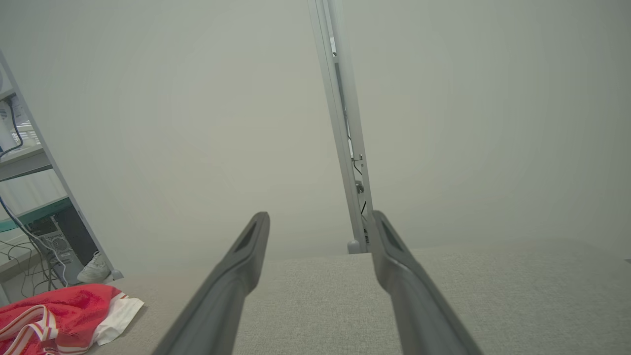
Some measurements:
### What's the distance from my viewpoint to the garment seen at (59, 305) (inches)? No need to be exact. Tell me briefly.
Close to 14 inches.

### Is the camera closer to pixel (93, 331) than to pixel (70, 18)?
yes

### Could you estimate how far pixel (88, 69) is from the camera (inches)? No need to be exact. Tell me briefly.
I'd estimate 26 inches.

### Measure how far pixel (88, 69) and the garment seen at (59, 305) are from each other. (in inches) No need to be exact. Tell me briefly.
About 26 inches apart.

